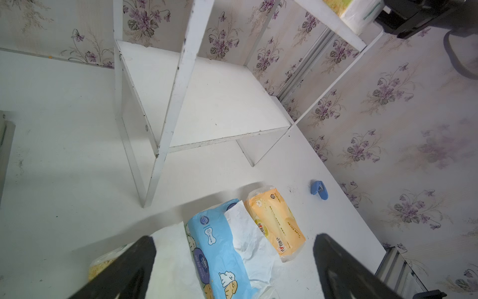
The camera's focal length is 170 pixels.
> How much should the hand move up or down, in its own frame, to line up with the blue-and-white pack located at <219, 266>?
down: 16.7 centimetres
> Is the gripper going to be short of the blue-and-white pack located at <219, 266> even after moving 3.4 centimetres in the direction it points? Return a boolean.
true
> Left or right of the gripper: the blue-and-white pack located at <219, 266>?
left
